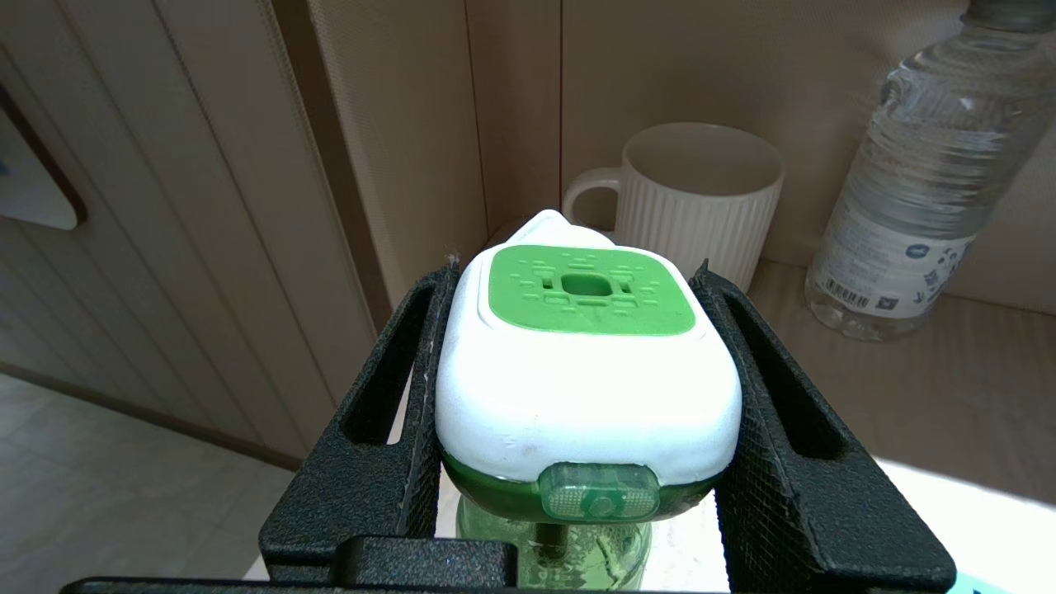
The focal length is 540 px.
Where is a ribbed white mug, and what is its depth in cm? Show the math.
Pixel: (698, 178)
Edges: (606, 167), (769, 222)
Size in the image = sqrt((769 - 606)^2 + (222 - 167)^2) = 172 px
Physical size: about 9.1 cm
Depth = focal length * physical size / size in the image = 540 * 9.1 / 172 = 28.6 cm
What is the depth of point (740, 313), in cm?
9.3
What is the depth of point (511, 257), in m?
0.090
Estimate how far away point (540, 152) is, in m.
0.353
